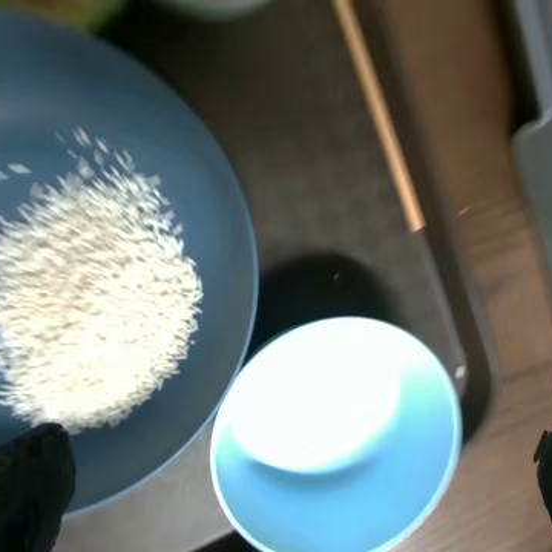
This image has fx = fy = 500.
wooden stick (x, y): (385, 132)
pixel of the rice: (80, 305)
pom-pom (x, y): Pom-pom not found
